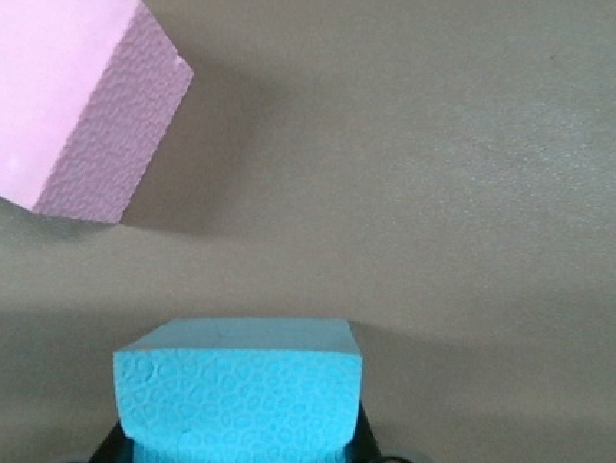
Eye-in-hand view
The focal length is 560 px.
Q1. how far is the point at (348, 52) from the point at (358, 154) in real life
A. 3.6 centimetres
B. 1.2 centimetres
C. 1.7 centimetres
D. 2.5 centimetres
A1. A

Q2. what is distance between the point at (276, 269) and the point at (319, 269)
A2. 1.4 centimetres.

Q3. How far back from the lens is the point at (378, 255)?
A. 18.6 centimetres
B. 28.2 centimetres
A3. A

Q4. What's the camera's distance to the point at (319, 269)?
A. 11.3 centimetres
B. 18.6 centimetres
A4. B

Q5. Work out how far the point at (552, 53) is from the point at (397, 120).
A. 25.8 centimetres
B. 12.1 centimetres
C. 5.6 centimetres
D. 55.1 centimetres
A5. C

